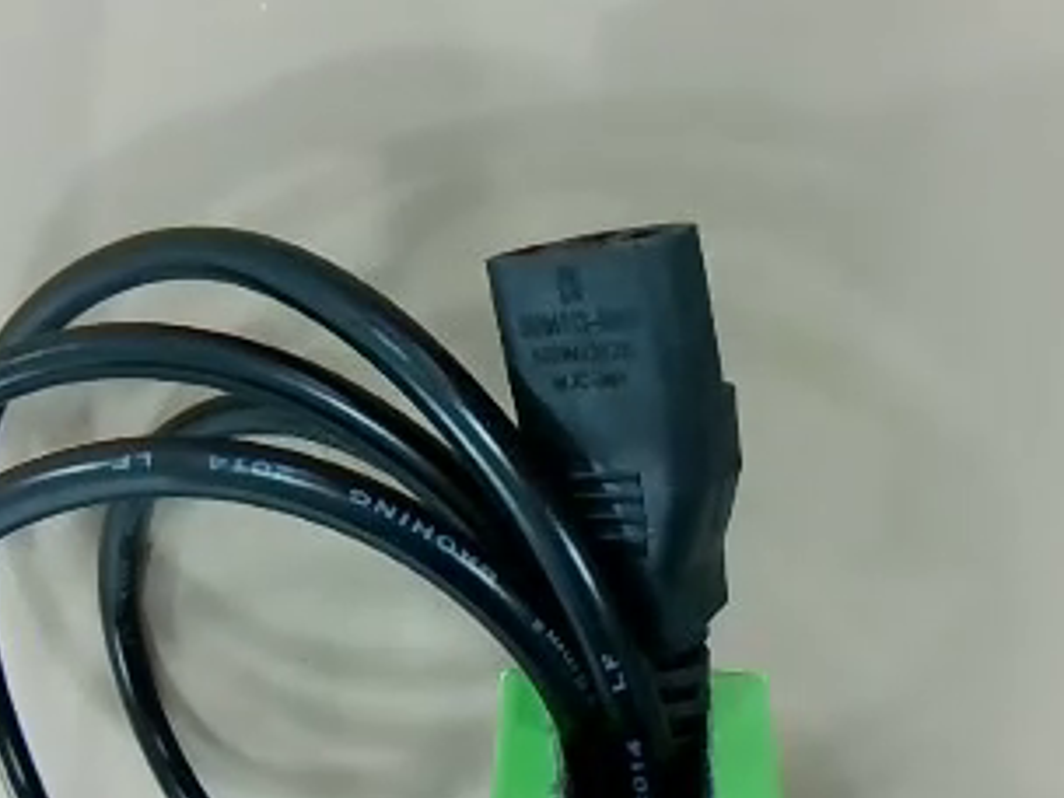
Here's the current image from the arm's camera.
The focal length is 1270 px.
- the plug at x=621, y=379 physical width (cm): 1.8
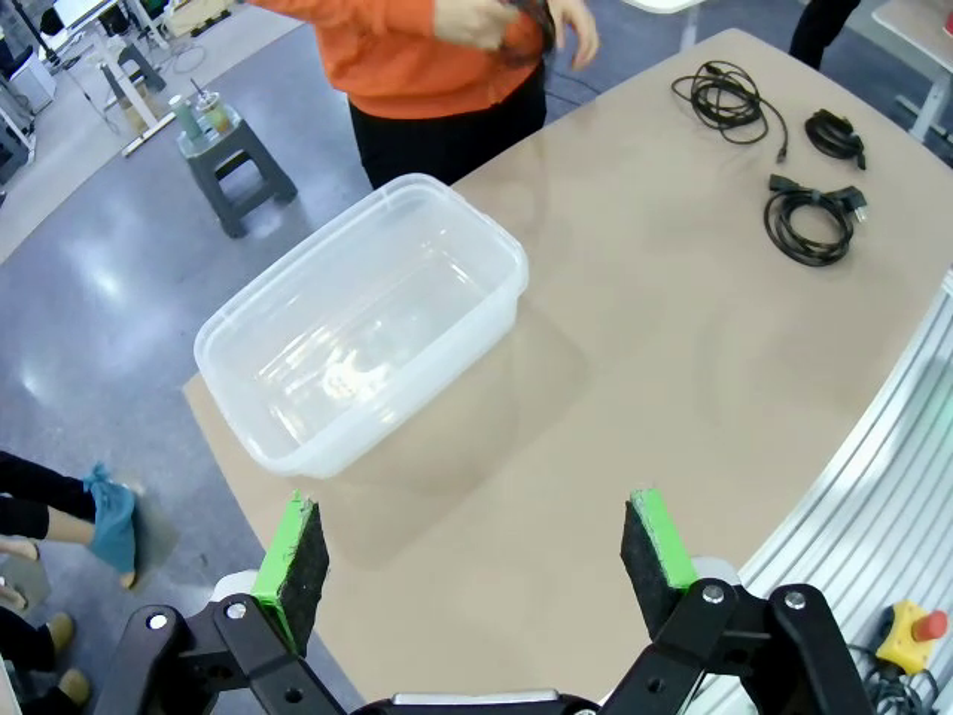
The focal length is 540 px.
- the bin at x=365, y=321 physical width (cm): 22.7
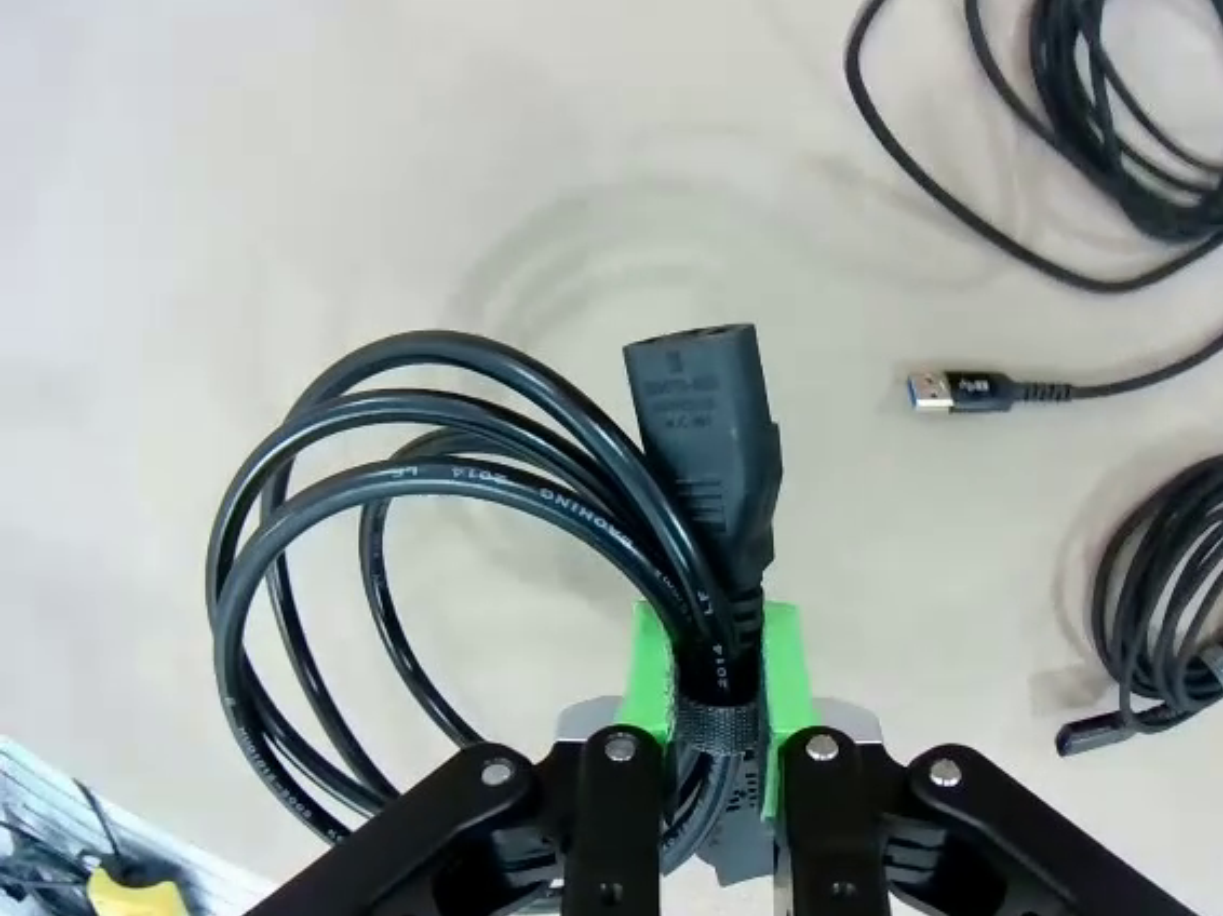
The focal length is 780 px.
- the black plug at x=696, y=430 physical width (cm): 1.9
